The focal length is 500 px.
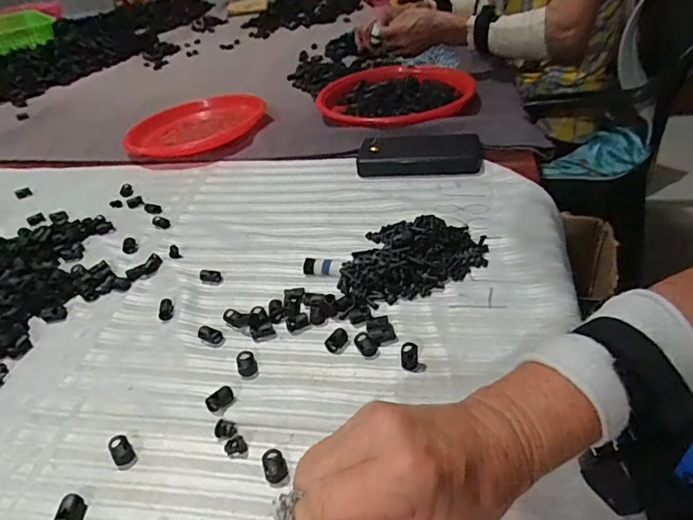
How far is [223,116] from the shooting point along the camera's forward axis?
2.616 ft

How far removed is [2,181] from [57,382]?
0.46 meters

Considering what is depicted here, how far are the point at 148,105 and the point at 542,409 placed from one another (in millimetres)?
915

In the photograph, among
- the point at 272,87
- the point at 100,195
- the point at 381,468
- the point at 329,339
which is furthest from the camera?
the point at 272,87

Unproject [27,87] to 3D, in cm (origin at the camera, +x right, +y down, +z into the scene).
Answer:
(-65.0, -35.1, 104.2)

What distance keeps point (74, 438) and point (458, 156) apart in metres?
0.46

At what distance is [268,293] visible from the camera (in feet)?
1.59

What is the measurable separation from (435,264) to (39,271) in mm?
398

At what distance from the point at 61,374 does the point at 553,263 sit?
436mm

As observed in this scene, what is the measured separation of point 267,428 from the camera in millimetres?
364

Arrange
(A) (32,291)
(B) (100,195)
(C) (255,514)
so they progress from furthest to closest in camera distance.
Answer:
1. (B) (100,195)
2. (A) (32,291)
3. (C) (255,514)

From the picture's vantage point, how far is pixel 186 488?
337mm

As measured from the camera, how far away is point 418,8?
67.7 centimetres

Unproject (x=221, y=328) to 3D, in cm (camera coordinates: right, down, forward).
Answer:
(-11.1, 6.1, 44.9)

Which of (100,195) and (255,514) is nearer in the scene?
(255,514)

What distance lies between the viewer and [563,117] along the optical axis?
0.70 m

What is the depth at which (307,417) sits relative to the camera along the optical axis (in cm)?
36.2

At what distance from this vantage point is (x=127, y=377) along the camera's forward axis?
41.4 cm

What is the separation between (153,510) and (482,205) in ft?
1.31

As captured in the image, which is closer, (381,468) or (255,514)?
(381,468)

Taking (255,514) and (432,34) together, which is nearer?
(255,514)

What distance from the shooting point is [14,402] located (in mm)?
411

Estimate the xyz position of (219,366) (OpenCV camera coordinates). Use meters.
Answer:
(-0.104, 0.087, 0.414)
